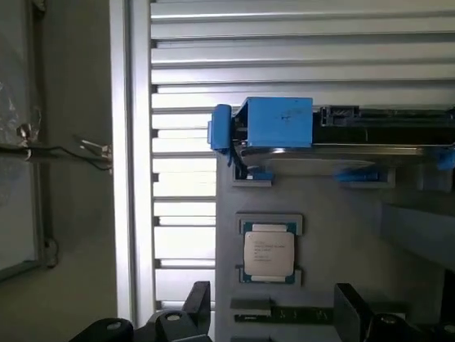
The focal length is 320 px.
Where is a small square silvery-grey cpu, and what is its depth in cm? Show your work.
Pixel: (268, 250)
Edges: (244, 253), (293, 254)
Apparent size = √((293 - 244)² + (254 - 253)²) = 49 px
Physical size ≈ 4.1 cm
Depth = focal length · physical size / apparent size = 320 · 4.1 / 49 = 26.8 cm
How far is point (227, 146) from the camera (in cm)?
12.6
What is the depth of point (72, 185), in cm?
112.3
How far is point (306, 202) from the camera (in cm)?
28.0
